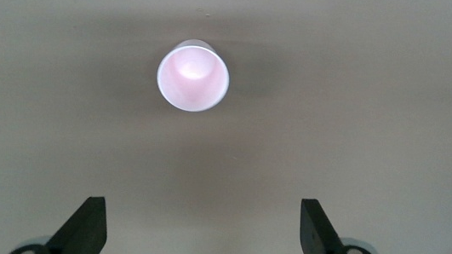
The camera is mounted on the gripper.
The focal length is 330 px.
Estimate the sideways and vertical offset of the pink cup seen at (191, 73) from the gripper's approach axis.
left by 3.5 cm, up by 4.8 cm
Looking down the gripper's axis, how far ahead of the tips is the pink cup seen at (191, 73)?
27.8 cm
